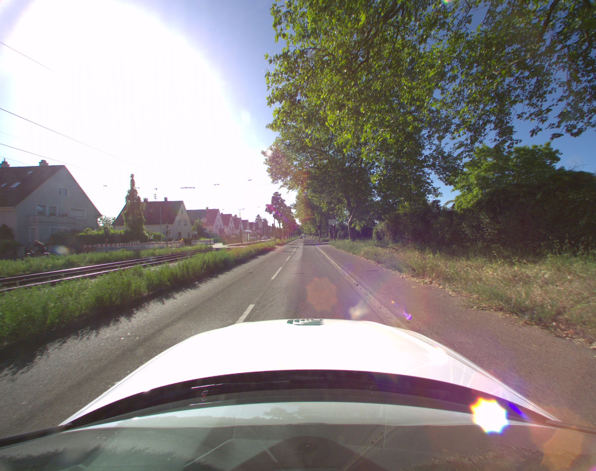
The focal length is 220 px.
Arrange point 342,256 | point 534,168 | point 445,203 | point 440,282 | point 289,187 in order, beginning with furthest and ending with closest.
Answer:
1. point 534,168
2. point 289,187
3. point 445,203
4. point 342,256
5. point 440,282

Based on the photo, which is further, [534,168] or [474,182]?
[534,168]

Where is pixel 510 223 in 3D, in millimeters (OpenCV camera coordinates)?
(10043, -500, 10759)

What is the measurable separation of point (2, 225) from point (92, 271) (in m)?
25.2

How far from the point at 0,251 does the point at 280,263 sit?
84.2 feet

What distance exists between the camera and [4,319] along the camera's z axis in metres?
3.12

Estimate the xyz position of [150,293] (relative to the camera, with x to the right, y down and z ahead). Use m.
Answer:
(-3.95, 1.51, 5.80)

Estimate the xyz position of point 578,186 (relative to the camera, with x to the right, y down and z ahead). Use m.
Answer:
(11.30, -1.92, 9.10)

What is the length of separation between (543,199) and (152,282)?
49.8 ft

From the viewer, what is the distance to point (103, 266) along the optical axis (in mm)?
13383

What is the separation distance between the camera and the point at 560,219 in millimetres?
8533

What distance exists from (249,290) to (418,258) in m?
5.83

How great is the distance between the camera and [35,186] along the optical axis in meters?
25.6

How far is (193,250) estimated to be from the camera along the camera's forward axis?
25984mm

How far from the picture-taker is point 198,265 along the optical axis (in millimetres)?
8537

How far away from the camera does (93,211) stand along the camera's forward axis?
3239cm

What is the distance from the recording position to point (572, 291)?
335 cm

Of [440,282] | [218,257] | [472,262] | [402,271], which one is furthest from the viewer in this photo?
[218,257]

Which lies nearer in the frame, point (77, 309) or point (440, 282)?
point (77, 309)

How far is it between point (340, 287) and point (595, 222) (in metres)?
9.19

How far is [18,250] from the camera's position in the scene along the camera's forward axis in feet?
63.2

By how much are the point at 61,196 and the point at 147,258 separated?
22539 mm

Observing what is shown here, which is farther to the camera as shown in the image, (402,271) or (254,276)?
(254,276)
